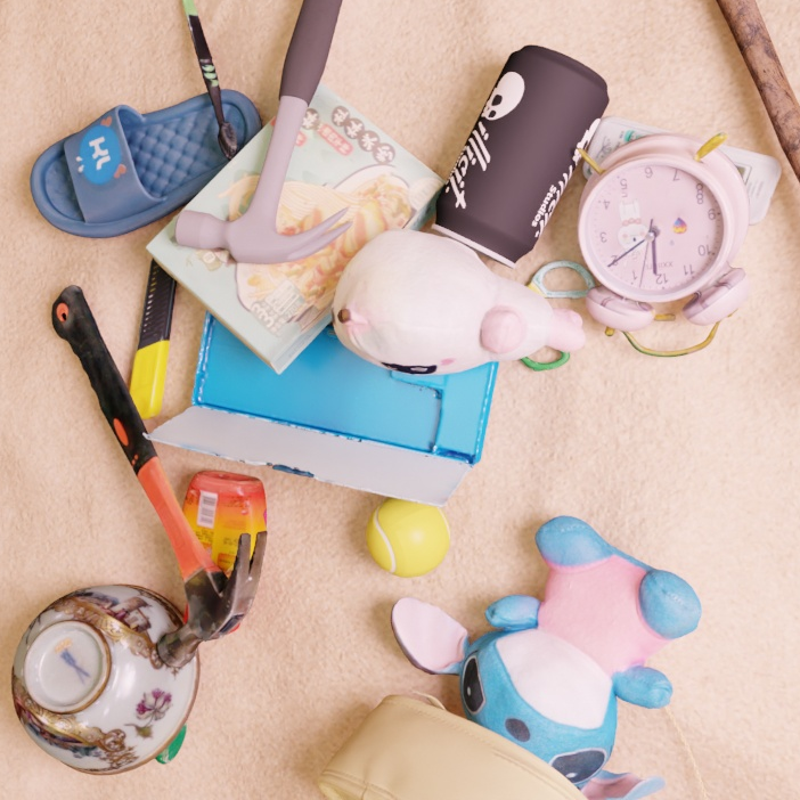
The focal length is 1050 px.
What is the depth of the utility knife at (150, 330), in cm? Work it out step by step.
Edges: (160, 266), (143, 419)
Real span parallel to the image plane ≈ 13.3 cm
Apparent span = sqrt((160 - 143)^2 + (419 - 266)^2) = 154 px
Distance = focal length * real span / apparent span = 1050 * 13.3 / 154 = 90.7 cm
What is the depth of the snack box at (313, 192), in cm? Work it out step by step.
Edges: (381, 129), (209, 312)
Real span parallel to the image plane ≈ 19.6 cm
Apparent span = sqrt((381 - 209)^2 + (312 - 129)^2) = 251 px
Distance = focal length * real span / apparent span = 1050 * 19.6 / 251 = 82.0 cm
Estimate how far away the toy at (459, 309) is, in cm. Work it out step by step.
Edges: (338, 284), (584, 345)
Real span parallel to the image plane ≈ 18.1 cm
Apparent span = sqrt((584 - 338)^2 + (345 - 284)^2) = 253 px
Distance = focal length * real span / apparent span = 1050 * 18.1 / 253 = 75.1 cm
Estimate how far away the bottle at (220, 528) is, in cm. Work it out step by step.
Edges: (225, 471), (225, 572)
Real span parallel to the image plane ≈ 8.5 cm
Apparent span = 572 - 471 = 101 px
Distance = focal length * real span / apparent span = 1050 * 8.5 / 101 = 88.4 cm
